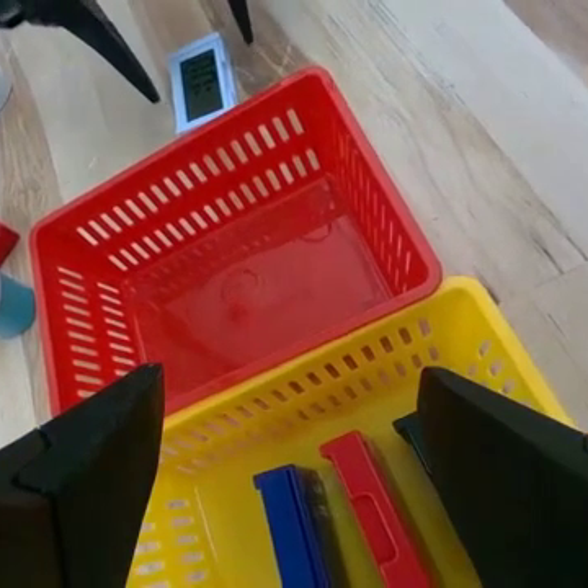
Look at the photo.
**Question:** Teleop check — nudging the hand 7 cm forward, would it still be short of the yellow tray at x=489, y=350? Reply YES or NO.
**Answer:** NO

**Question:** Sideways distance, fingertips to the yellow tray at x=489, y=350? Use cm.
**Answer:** right by 6.7 cm

